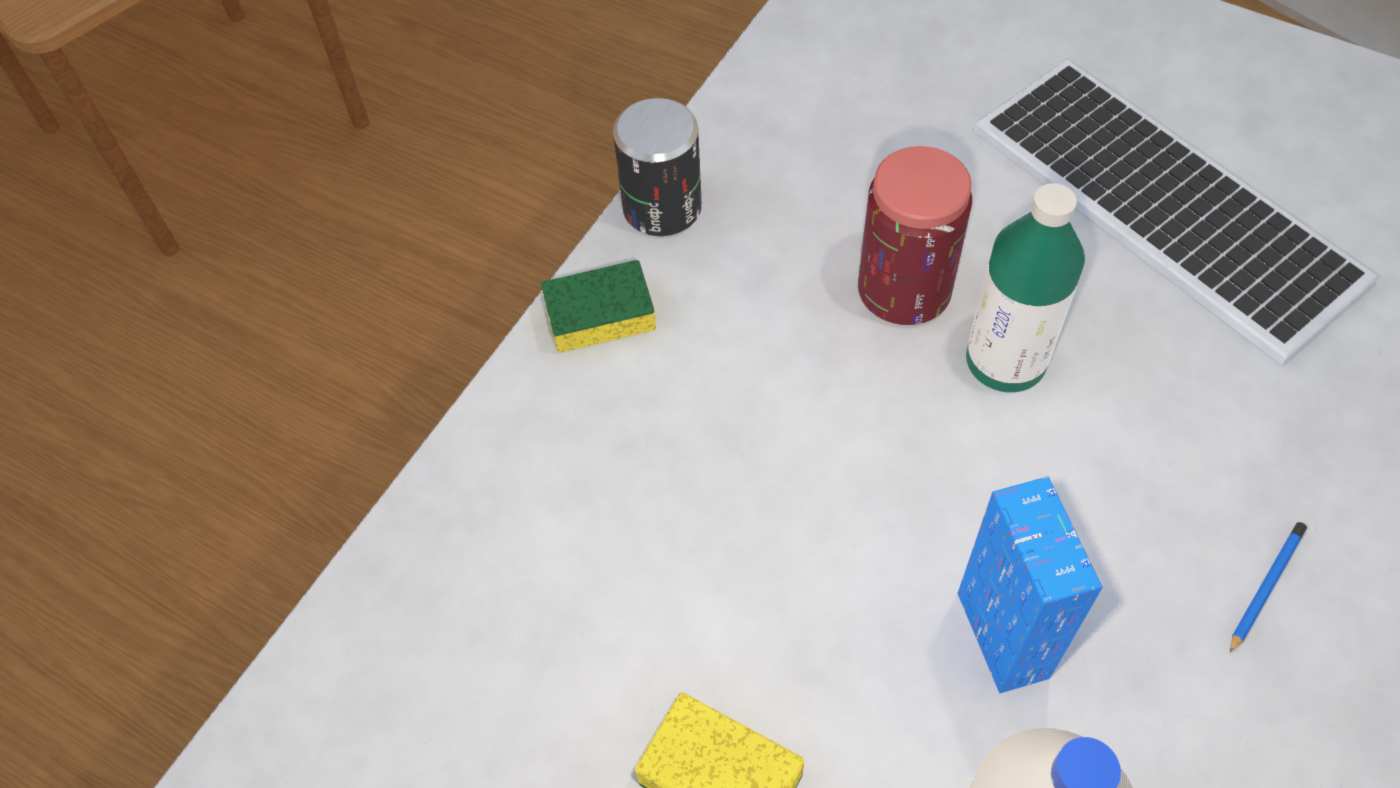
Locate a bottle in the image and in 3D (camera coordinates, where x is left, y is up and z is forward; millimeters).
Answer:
(1026,294), at (-247, 75, 981)

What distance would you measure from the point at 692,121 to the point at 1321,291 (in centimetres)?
56.3

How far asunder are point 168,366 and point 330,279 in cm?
27.4

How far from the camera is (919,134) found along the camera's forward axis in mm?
1253

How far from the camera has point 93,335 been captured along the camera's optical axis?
1994 millimetres

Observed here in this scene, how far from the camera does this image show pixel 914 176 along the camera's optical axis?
40.66 inches

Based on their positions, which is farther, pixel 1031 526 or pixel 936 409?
pixel 936 409

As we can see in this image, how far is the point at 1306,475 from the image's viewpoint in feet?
3.430

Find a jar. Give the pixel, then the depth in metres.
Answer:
(914, 234), 1.025 metres

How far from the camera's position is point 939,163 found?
103.9 centimetres

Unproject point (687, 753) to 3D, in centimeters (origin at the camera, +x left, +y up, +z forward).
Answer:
(0.9, -25.1, 90.5)

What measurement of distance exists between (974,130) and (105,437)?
134.4 centimetres

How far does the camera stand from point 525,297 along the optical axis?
2.006 m

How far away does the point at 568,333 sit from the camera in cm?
110.9

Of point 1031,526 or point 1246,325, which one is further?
point 1246,325

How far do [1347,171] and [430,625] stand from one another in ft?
3.036

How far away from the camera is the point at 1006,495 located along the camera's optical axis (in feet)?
2.801

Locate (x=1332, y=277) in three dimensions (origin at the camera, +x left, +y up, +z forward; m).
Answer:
(-0.550, 0.101, 1.127)

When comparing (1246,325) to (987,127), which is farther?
(987,127)
